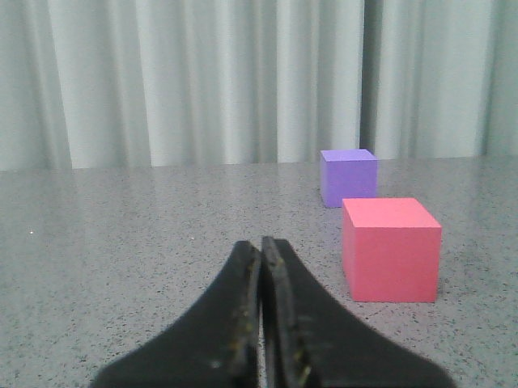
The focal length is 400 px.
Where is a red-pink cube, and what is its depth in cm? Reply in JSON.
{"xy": [391, 250], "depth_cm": 28.4}
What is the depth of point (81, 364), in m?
0.246
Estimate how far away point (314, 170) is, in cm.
66.5
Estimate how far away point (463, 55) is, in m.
0.674
